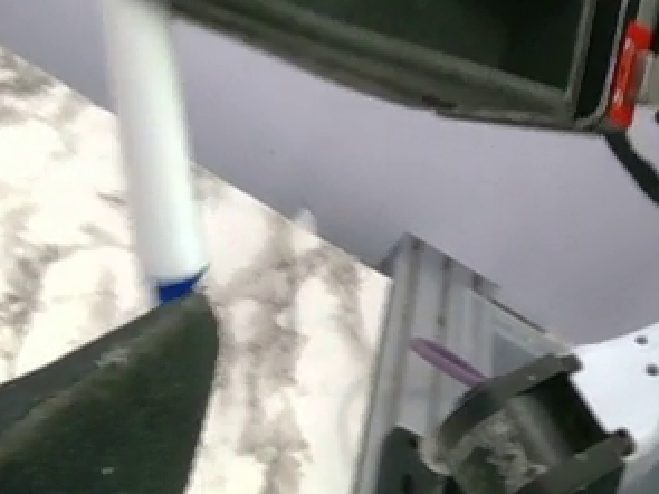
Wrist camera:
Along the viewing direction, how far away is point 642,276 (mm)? 758 millimeters
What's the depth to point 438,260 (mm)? 771 millimeters
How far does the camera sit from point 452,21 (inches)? 6.6 inches
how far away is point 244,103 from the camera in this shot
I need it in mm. 727 millimeters
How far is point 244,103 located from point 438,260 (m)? 0.192 meters
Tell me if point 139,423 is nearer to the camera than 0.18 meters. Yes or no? yes
